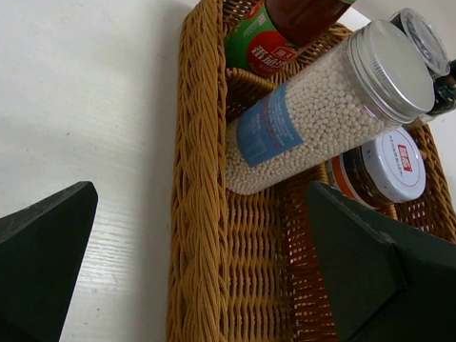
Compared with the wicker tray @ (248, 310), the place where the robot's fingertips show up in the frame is higher.
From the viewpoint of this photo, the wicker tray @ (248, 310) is 26 cm away.
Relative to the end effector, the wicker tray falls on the right.
